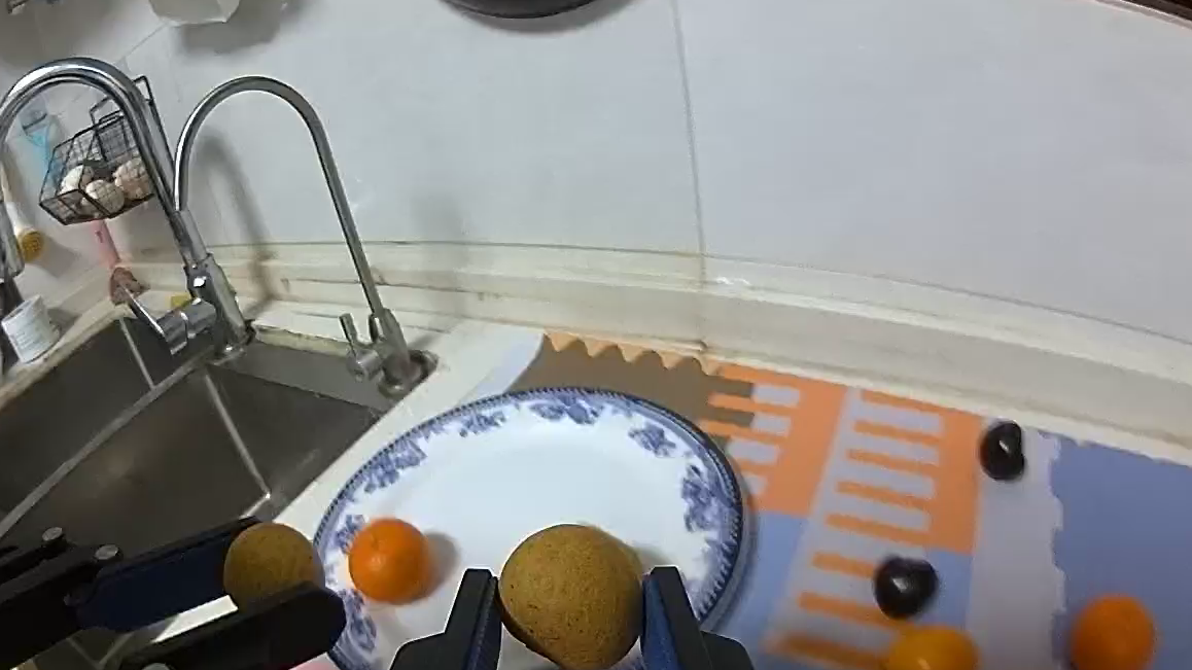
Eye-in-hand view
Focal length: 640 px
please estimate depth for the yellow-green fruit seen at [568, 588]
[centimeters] Approximately 10.7 centimeters
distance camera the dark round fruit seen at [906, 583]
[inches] Approximately 8.9 inches
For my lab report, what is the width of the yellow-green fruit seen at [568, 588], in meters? Approximately 0.025 meters
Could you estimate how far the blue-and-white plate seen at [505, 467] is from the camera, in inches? Approximately 13.8 inches
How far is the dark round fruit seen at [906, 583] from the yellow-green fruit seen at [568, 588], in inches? Approximately 7.3 inches
